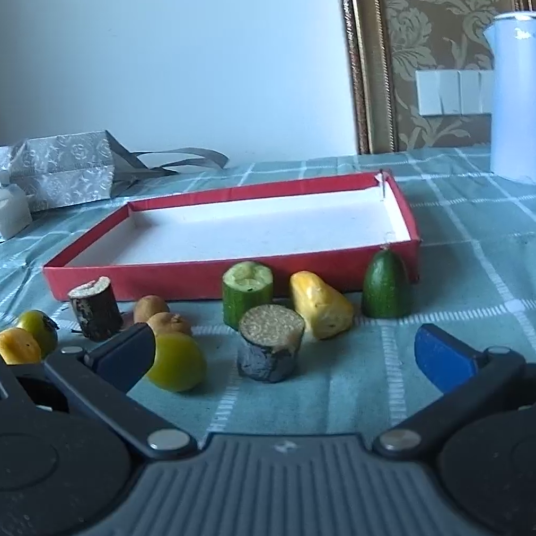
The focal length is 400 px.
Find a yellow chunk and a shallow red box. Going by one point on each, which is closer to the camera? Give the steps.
Yellow chunk: pixel (326, 313), depth ≈ 22.9 cm
Shallow red box: pixel (173, 245), depth ≈ 39.9 cm
Comparison: 22.9 < 39.9
Answer: yellow chunk
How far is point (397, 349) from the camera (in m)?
0.217
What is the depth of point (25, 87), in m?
0.861
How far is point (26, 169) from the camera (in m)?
0.596
